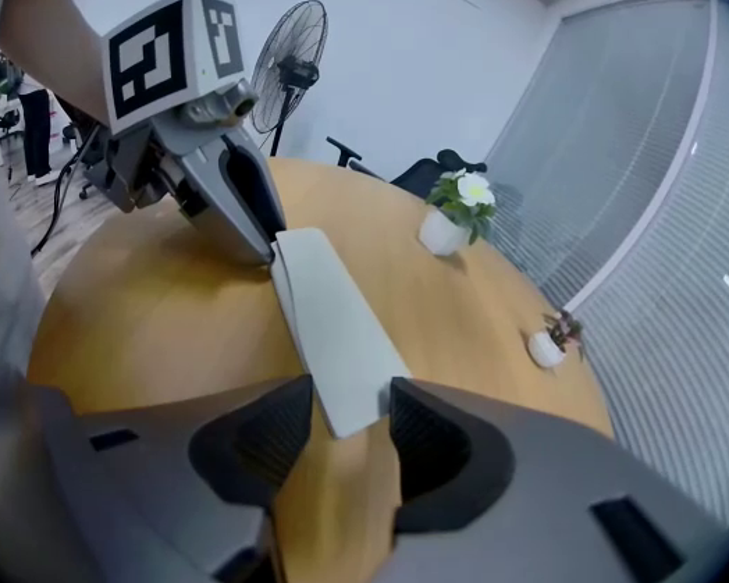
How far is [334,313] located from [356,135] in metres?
1.568

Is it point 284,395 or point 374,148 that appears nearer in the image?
point 284,395

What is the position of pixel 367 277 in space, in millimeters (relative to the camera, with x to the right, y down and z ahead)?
(4, -16, 236)

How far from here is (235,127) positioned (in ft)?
0.407

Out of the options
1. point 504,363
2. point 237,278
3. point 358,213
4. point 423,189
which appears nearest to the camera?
point 237,278

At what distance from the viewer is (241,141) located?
134mm

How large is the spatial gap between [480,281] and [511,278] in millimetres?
220

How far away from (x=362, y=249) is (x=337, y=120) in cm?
148.6

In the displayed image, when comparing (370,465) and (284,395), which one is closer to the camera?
(284,395)

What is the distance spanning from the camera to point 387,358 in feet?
0.478

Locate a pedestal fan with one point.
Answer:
(290, 56)

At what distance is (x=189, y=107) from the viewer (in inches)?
2.80

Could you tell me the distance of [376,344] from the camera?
14.9 cm

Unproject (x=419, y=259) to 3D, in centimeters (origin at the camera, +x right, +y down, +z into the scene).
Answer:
(8.8, -5.0, 32.9)

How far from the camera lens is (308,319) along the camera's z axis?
143 mm

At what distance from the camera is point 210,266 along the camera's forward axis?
151 mm

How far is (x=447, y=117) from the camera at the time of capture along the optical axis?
1.093 m

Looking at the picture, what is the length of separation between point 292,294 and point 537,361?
34.9cm
